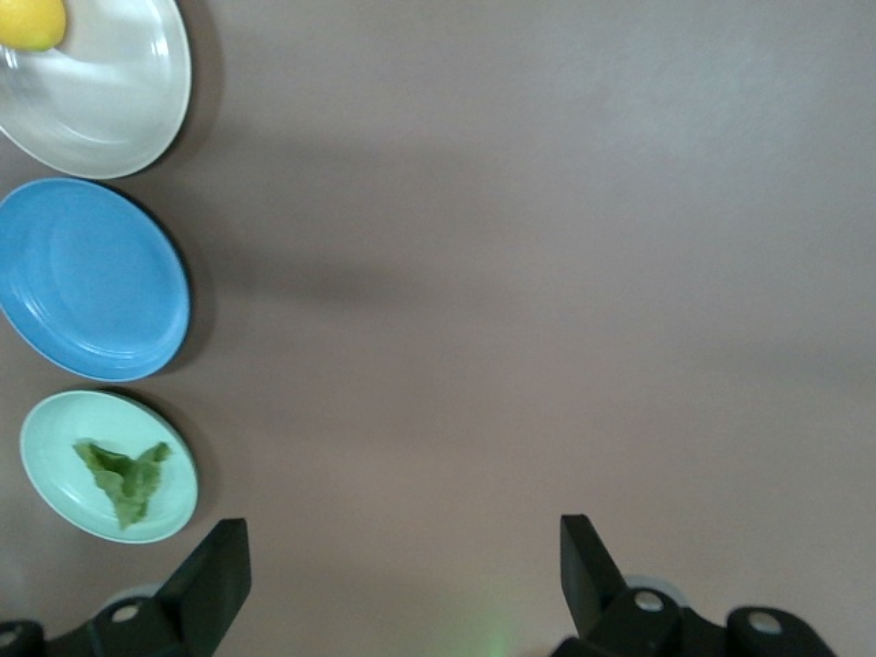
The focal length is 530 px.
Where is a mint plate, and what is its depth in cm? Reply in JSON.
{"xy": [56, 503], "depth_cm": 59.6}
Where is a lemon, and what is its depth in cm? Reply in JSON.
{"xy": [30, 22], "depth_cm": 39.5}
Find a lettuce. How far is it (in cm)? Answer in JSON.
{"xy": [126, 474], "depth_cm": 56.8}
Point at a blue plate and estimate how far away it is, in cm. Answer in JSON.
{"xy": [89, 281], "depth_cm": 50.9}
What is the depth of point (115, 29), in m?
0.42
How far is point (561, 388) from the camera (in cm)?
50.2
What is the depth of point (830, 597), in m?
0.55
